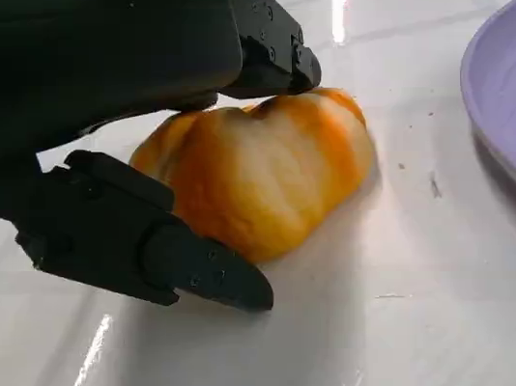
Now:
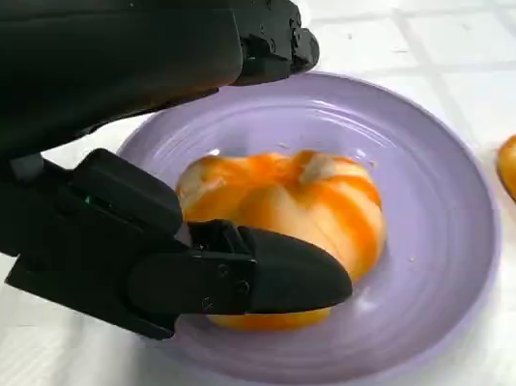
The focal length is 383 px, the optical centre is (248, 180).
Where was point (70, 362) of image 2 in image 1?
[507, 371]
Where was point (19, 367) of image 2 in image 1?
[414, 371]
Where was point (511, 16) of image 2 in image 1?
out of view
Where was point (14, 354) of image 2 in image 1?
[394, 351]
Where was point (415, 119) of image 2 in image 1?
out of view
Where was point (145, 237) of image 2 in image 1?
on the gripper
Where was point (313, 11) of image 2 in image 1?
out of view
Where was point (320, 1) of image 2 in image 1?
out of view
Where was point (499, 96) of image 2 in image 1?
out of view
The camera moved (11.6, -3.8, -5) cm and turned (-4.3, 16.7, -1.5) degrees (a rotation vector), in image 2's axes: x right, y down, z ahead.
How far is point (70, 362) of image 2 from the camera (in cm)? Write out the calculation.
Match in image 1: (507, 371)
Lens distortion: small
Without the rotation = (507, 371) rotated by (4.3, -16.7, 1.5) degrees = (359, 319)
Parallax in x = 359 - 70 = 289 px
Pixels from centre = 359 - 248 = 111 px
Depth = (focal length × move right - pixels from centre × move ahead) / parallax = (383 × 11.6 - 111 × (-5)) / 289 = (4442.8 - (-555)) / 289 = 4997.8 / 289 = 17.3 cm
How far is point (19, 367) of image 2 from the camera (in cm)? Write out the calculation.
Match in image 1: (414, 371)
Lens distortion: small
Without the rotation = (414, 371) rotated by (4.3, -16.7, 1.5) degrees = (286, 326)
Parallax in x = 286 - 19 = 267 px
Pixels from centre = 286 - 248 = 38 px
Depth = (focal length × move right - pixels from centre × move ahead) / parallax = (383 × 11.6 - 38 × (-5)) / 267 = (4442.8 - (-190)) / 267 = 4632.8 / 267 = 17.4 cm
